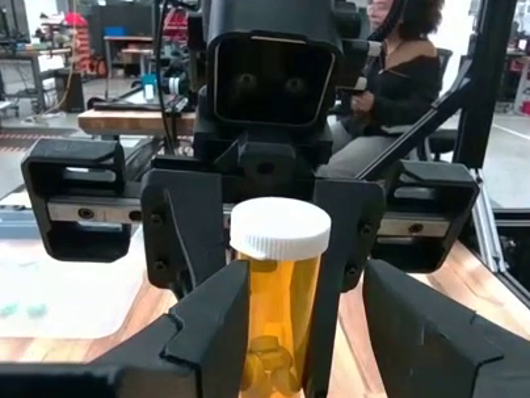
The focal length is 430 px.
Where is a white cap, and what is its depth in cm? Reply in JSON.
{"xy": [280, 229], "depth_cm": 11.0}
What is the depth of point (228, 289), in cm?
8.5
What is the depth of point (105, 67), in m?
4.892
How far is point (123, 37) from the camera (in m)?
4.834
